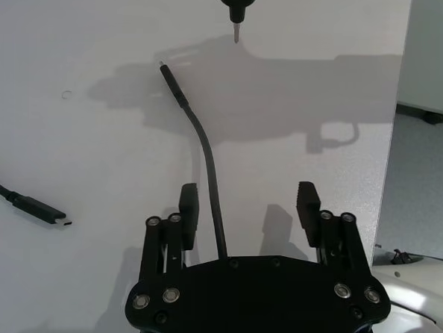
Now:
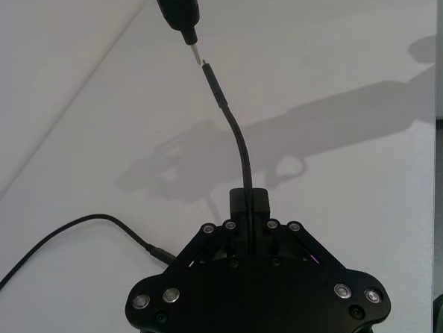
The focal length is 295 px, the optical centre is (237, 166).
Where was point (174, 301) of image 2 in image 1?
on the gripper
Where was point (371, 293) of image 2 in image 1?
on the gripper
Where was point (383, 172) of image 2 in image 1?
[338, 159]
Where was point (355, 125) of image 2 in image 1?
[316, 96]
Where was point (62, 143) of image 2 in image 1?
out of view
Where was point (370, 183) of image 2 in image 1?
[322, 170]
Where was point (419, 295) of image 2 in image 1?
hidden
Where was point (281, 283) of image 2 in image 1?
on the gripper
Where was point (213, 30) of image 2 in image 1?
out of view
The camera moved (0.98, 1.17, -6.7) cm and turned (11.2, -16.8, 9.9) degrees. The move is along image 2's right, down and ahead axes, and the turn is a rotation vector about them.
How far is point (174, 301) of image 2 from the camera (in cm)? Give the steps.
Match in image 1: it moves with the camera, so can't triangulate
Depth by eye ≈ 9.8 cm
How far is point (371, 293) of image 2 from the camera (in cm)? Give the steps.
Match in image 1: it moves with the camera, so can't triangulate
Depth by eye ≈ 10.2 cm
